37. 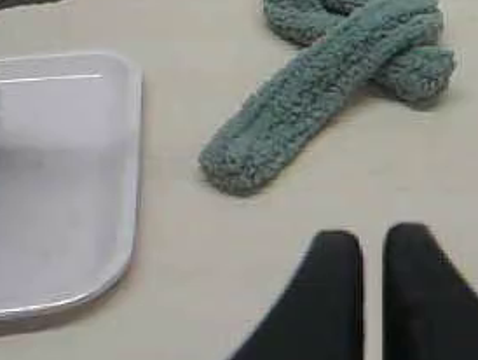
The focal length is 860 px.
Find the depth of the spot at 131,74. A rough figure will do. 0.49 metres
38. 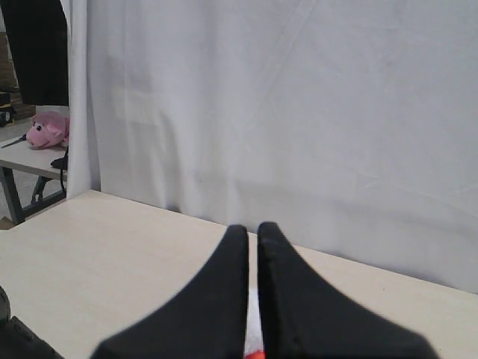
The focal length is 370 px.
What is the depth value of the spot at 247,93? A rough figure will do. 0.75 metres
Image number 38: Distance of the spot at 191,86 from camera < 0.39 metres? no
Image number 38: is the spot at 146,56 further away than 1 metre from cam no
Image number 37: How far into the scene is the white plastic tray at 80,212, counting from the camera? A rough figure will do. 0.41 metres
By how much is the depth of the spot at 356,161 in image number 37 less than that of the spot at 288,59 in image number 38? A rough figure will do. 0.27 metres
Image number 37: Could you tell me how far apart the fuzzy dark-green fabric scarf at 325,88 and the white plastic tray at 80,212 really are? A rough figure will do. 0.14 metres
